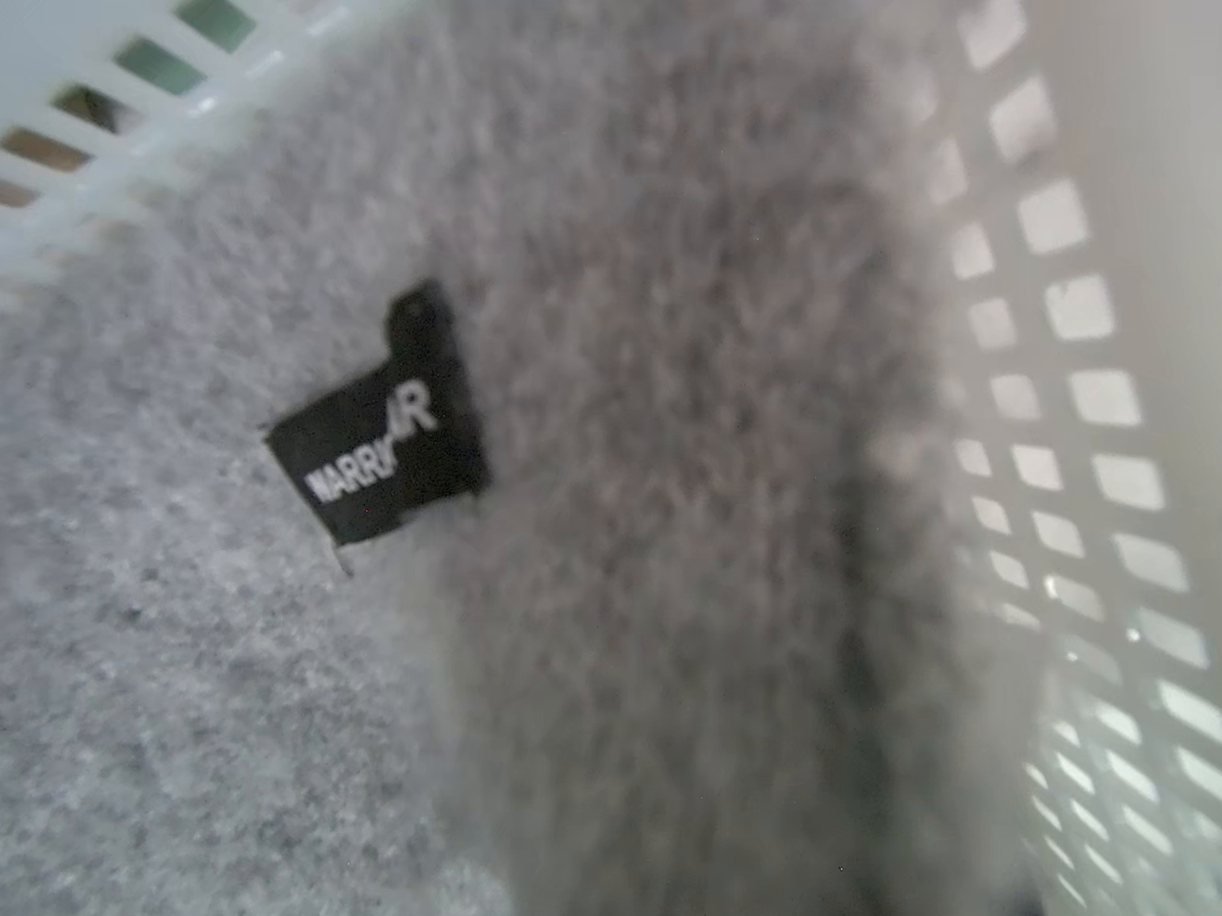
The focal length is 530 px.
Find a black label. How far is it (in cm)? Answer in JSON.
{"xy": [381, 450], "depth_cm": 9.0}
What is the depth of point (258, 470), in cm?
9.7
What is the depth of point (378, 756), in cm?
10.6
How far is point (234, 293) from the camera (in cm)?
8.9
